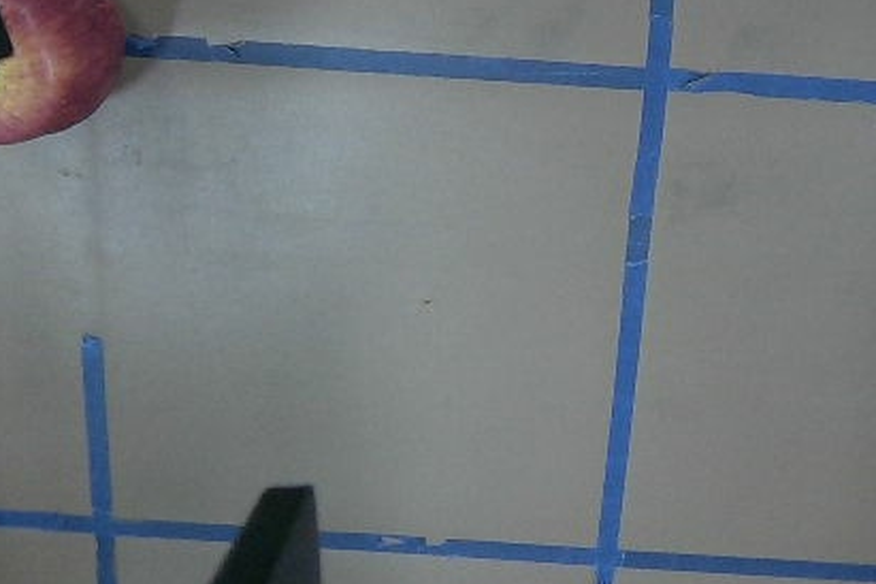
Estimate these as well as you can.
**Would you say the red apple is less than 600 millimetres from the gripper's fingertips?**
yes

